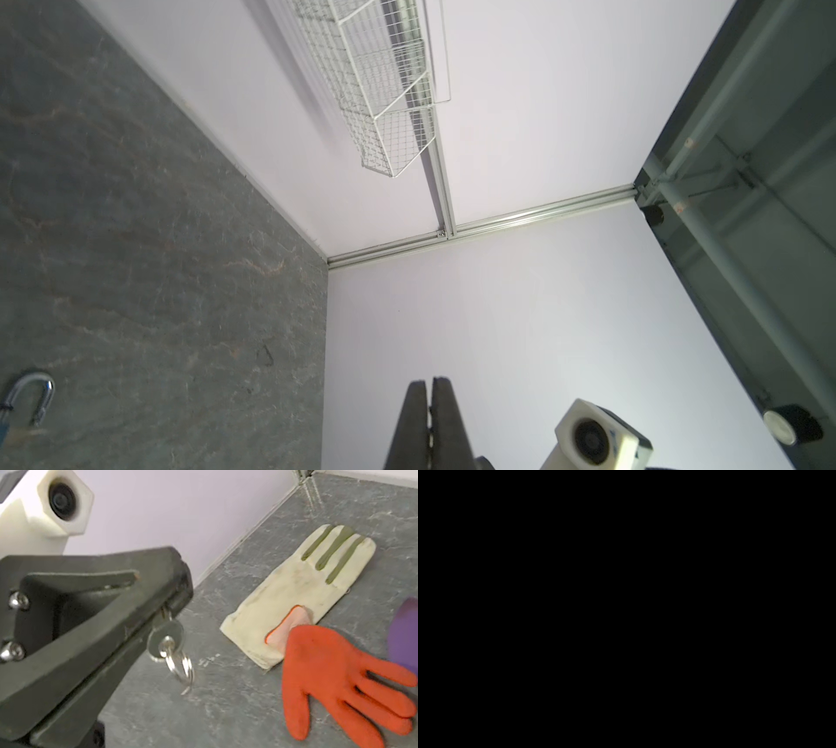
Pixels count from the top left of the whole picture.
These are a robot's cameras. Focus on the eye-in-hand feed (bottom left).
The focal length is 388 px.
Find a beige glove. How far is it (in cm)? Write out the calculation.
Location: (298, 592)
Opposite edges: (242, 651), (356, 532)
Size in the image = sqrt((356 - 242)^2 + (651 - 532)^2) = 165 px
Actual size: about 24.7 cm
Depth = focal length * actual size / size in the image = 388 * 24.7 / 165 = 58.1 cm
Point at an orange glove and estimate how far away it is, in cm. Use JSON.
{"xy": [335, 676], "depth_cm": 45.1}
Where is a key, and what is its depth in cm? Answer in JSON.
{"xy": [165, 641], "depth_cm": 13.5}
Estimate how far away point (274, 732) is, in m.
0.469
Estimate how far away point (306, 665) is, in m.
0.482
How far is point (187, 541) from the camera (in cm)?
75.8
